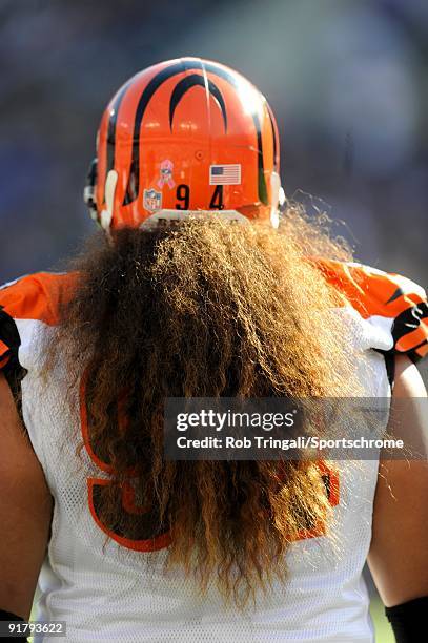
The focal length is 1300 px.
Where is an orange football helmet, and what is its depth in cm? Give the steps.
Pixel: (185, 148)
Edges: (90, 167), (276, 129)
Apparent span = √((276 − 90)² + (167 − 129)²) = 190 px
True span ≈ 23.5 cm
Depth = focal length × true span ÷ apparent span = 1300 × 23.5 ÷ 190 = 160.8 cm
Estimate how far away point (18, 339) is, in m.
1.38
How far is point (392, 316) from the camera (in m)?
1.45
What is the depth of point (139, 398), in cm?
134.3
